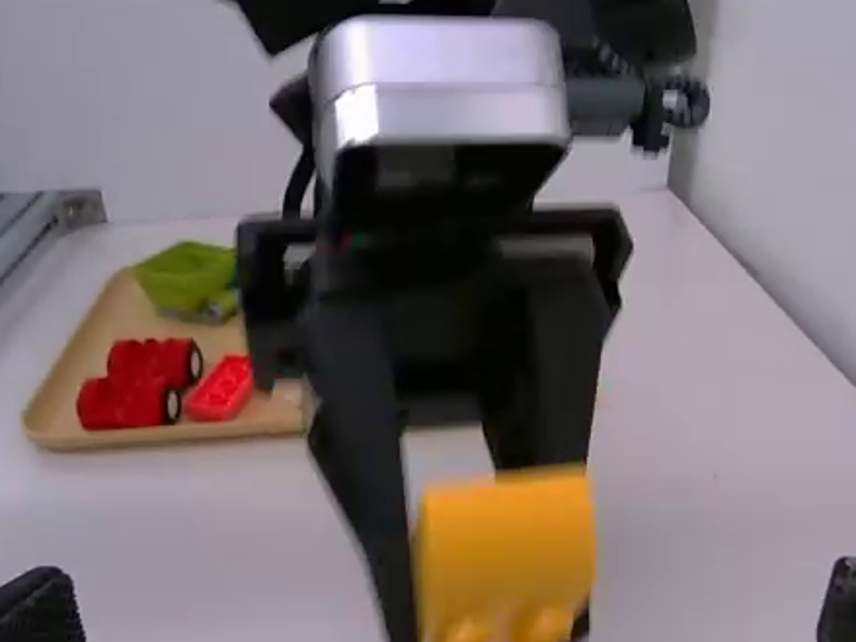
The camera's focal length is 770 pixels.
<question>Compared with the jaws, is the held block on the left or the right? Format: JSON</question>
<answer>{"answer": "right"}</answer>
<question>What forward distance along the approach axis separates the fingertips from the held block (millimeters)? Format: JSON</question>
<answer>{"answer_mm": 38}</answer>
